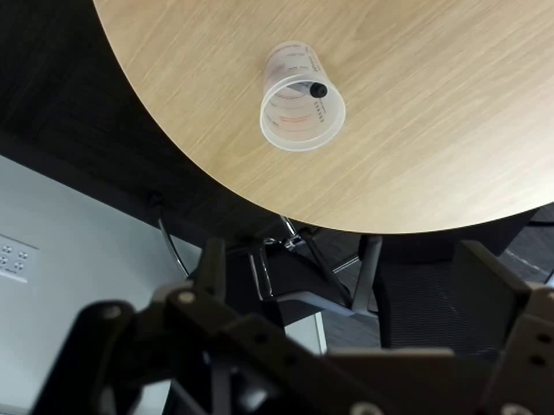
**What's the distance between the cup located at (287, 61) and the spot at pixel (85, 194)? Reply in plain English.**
Around 121 centimetres.

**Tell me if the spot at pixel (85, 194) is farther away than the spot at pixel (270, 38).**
Yes.

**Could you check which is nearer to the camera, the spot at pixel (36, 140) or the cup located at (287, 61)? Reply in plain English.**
The cup located at (287, 61).

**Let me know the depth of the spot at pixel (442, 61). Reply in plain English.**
The spot at pixel (442, 61) sits about 54 centimetres away.

